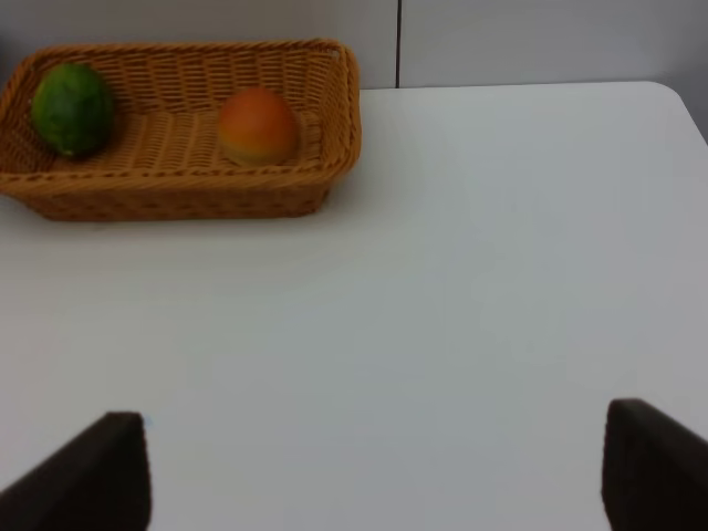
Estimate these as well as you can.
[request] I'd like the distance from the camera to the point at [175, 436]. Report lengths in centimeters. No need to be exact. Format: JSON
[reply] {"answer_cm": 41}
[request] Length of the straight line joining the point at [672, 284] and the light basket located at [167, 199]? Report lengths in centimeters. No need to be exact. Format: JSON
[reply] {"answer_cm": 38}
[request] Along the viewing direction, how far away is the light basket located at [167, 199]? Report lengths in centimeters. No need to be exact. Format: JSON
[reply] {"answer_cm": 51}
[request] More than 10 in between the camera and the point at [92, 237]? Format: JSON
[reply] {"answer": true}
